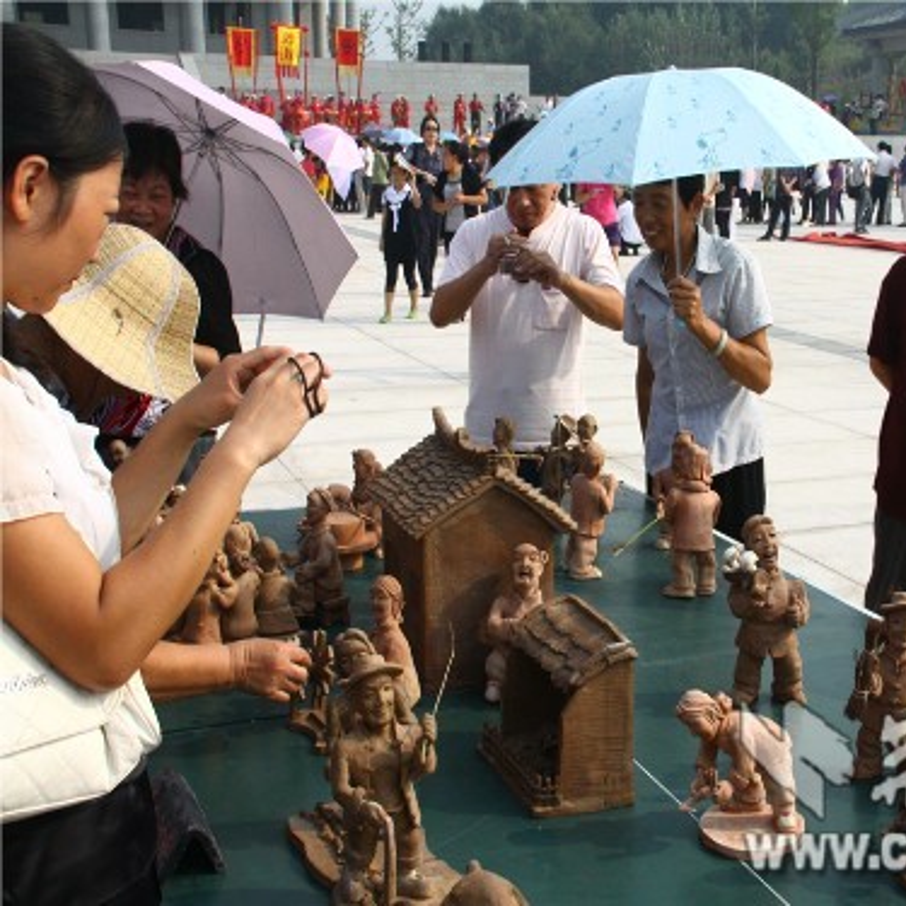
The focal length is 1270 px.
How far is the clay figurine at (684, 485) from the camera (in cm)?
270.7
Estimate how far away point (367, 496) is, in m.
2.922
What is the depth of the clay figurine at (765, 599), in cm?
211.5
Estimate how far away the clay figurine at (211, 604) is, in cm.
228.7
